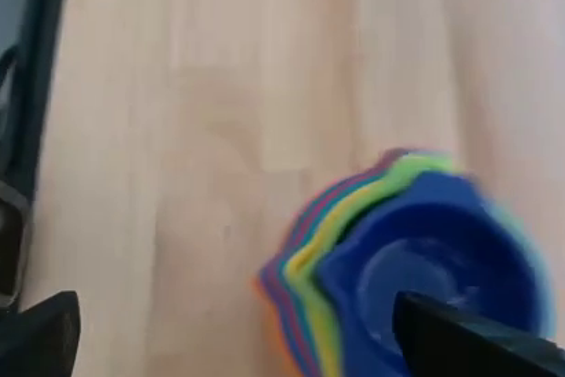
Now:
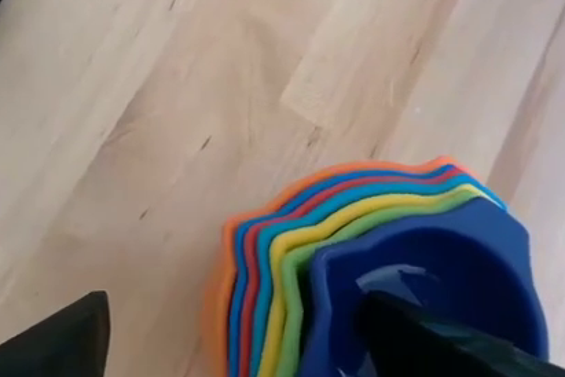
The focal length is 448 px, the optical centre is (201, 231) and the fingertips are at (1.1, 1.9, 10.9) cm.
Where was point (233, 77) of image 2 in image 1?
[222, 173]
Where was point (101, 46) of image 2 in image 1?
[116, 208]
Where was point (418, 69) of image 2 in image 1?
[355, 84]
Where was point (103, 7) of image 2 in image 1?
[104, 179]
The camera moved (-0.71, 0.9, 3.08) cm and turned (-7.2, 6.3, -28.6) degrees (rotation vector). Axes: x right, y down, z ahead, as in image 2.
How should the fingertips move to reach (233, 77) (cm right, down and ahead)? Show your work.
In image 1: (222, 173)
Lens distortion: small
Without the rotation = (222, 173) rotated by (7.2, -6.3, 28.6) degrees = (214, 123)
Parallax in y = 123 - 77 = 46 px
Pixels from centre = 123 - 231 = -108 px
Depth = (focal length * move down - pixels from centre * move ahead) / parallax = (448 * 0.9 - (-108) * 3.08) / 46 = (403.2 - (-332.64)) / 46 = 735.84 / 46 = 16.0 cm
Right of the camera = (x - centre x) * depth / focal length = (233 - 201) * 16.0 / 448 = 1.1 cm
Down from the camera = (y - centre y) * depth / focal length = (77 - 231) * 16.0 / 448 = -5.5 cm
From the fingertips = (right, down, depth) - fingertips = (1.1, -5.5, 16.0) - (1.1, 1.9, 10.9) = (0.0, -7.4, 5.1) cm
Would the fingertips close on that exact spot? no
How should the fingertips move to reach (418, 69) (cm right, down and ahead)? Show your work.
In image 1: (355, 84)
Lens distortion: small
Without the rotation = (355, 84) rotated by (7.2, -6.3, 28.6) degrees = (373, 110)
Parallax in x = 373 - 418 = -45 px
Pixels from centre = 373 - 201 = 172 px
Depth = (focal length * move right - pixels from centre * move ahead) / parallax = (448 * (-0.71) - 172 * 3.08) / (-45) = (-318.08 - 529.76) / (-45) = -847.84 / (-45) = 18.8 cm
Right of the camera = (x - centre x) * depth / focal length = (418 - 201) * 18.8 / 448 = 9.1 cm
Down from the camera = (y - centre y) * depth / focal length = (69 - 231) * 18.8 / 448 = -6.8 cm
From the fingertips = (right, down, depth) - fingertips = (9.1, -6.8, 18.8) - (1.1, 1.9, 10.9) = (8.0, -8.7, 7.9) cm
Would the fingertips close on that exact spot? no
